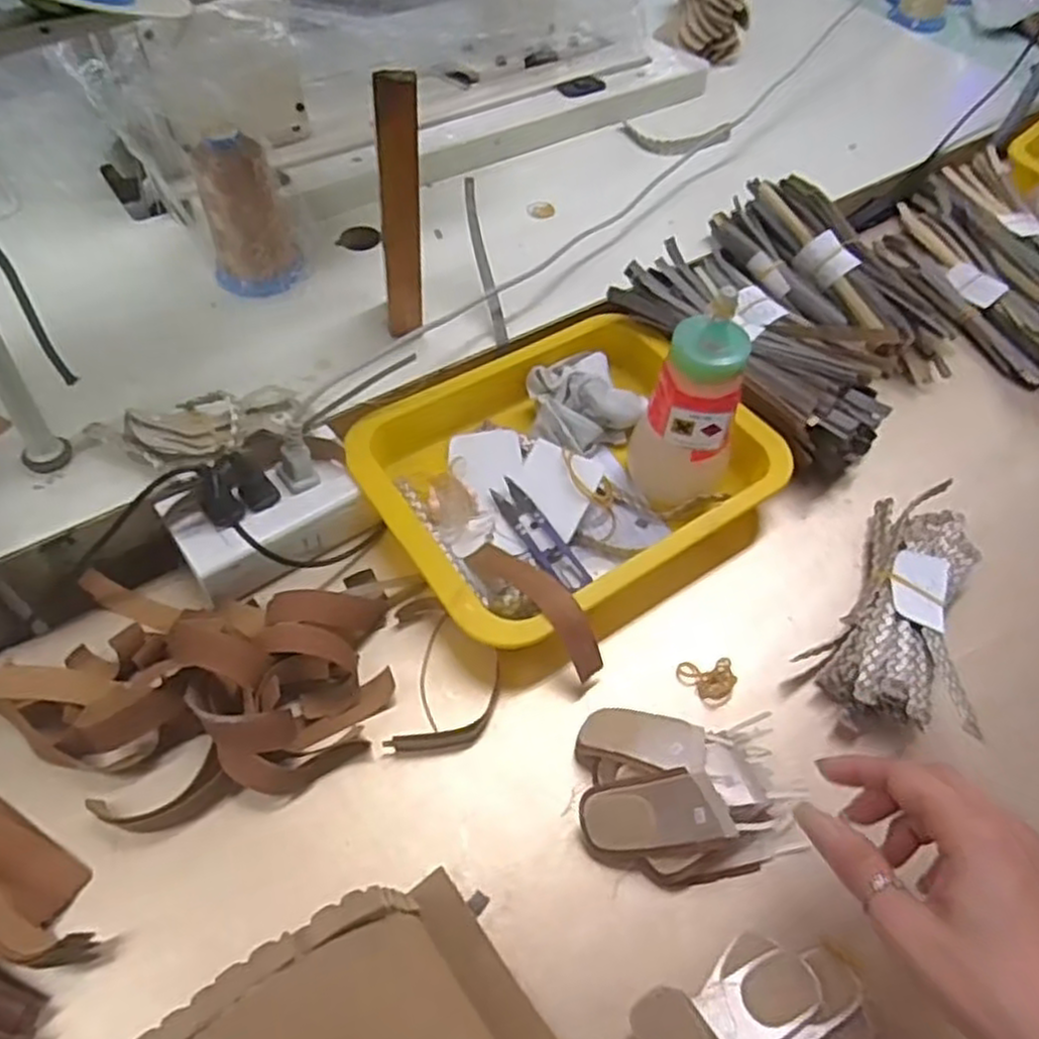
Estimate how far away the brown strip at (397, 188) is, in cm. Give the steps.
Edge pixels: (394, 69), (406, 333)
Physical span ≈ 17.3 cm
Span in the image = √((406 − 394)² + (333 − 69)²) = 264 px
Focal length ≈ 770 px
Distance = focal length × physical span / span in the image = 770 × 17.3 / 264 = 50.5 cm
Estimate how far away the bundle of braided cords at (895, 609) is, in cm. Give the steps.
Edge pixels: (921, 493), (921, 730)
Physical span ≈ 14.8 cm
Span in the image = 730 − 493 = 237 px
Distance = focal length × physical span / span in the image = 770 × 14.8 / 237 = 48.1 cm
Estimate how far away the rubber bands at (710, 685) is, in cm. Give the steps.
Edge pixels: (677, 679), (737, 679)
Physical span ≈ 3.6 cm
Span in the image = 737 − 677 = 60 px
Distance = focal length × physical span / span in the image = 770 × 3.6 / 60 = 46.2 cm
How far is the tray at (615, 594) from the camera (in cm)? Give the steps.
Edge pixels: (447, 618), (760, 418)
Physical span ≈ 25.2 cm
Span in the image = √((760 − 447)² + (618 − 418)²) = 371 px
Distance = focal length × physical span / span in the image = 770 × 25.2 / 371 = 52.3 cm
